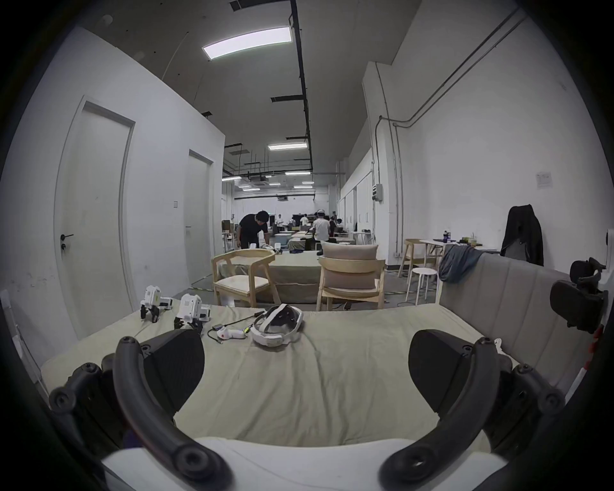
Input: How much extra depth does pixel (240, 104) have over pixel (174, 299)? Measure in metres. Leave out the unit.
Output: 3.70
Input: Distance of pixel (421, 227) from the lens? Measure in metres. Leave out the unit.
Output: 3.22
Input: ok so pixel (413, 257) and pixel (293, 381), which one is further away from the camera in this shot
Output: pixel (413, 257)
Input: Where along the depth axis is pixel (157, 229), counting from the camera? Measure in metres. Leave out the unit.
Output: 1.85
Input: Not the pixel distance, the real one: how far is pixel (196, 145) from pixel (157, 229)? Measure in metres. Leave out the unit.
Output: 1.66
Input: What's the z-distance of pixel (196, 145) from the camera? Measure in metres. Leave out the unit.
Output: 2.49
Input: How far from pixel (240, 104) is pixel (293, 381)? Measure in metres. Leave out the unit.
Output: 7.22
